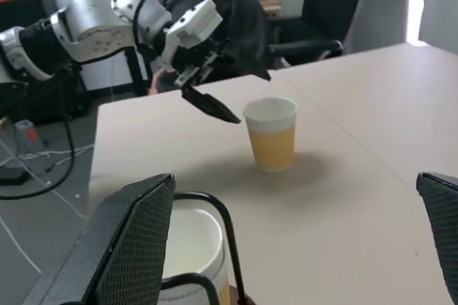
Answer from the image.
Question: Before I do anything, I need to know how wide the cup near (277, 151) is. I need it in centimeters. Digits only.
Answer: 5.7

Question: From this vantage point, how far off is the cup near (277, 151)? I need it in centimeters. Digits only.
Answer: 48.2

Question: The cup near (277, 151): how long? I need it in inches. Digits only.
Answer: 3.9

